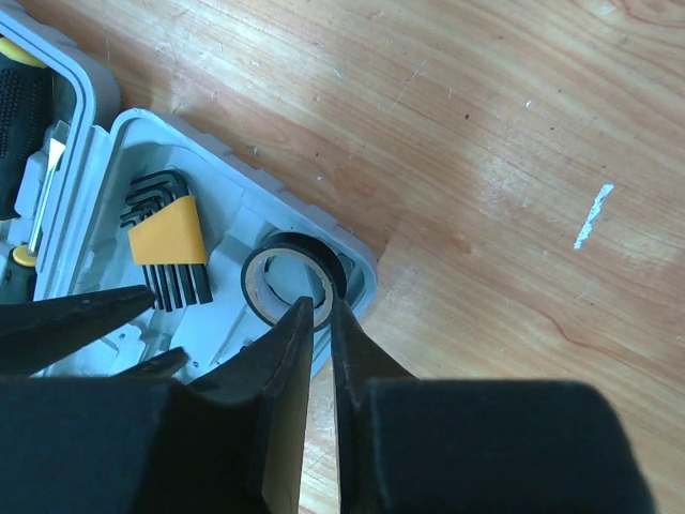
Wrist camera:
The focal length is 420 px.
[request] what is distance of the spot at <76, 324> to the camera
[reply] around 12.6 cm
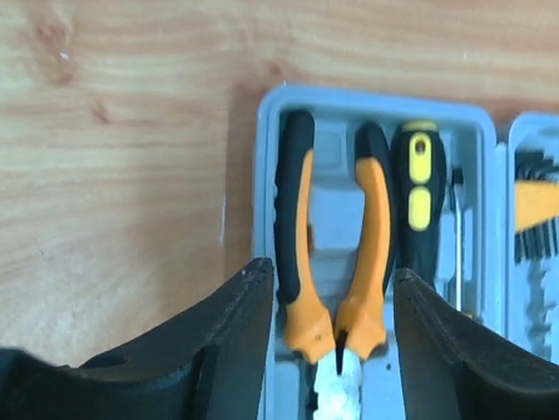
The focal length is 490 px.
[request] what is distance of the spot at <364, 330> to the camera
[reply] around 21.0 cm
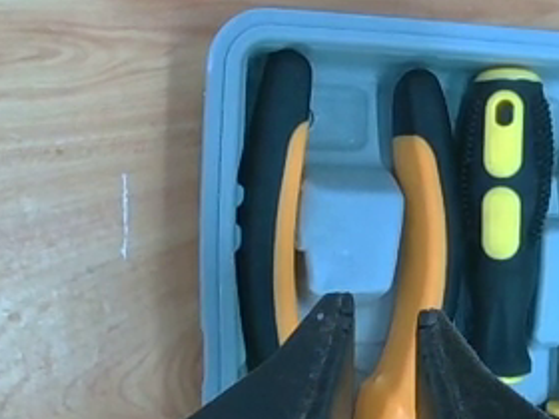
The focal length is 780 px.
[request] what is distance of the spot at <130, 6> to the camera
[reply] around 20.7 cm
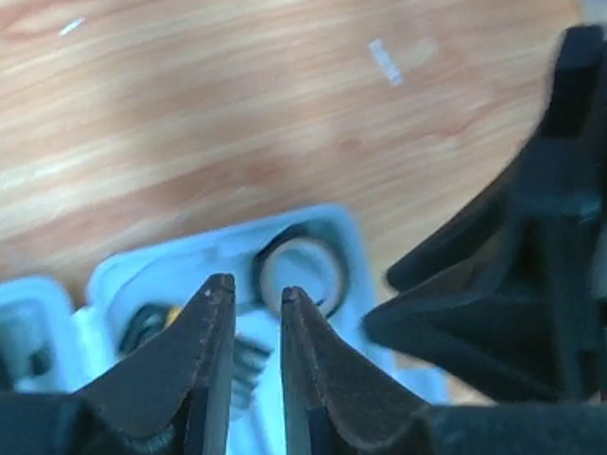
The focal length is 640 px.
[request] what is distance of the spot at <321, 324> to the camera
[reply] around 11.7 cm
